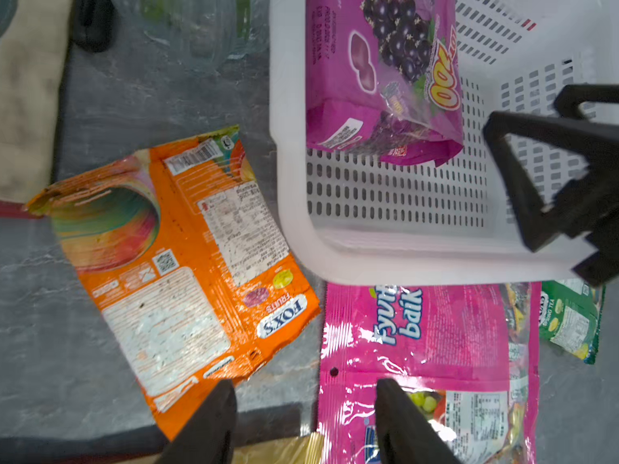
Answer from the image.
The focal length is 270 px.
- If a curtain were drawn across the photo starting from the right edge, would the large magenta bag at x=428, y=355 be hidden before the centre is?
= yes
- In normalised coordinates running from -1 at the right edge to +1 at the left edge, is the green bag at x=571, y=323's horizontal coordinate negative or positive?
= negative
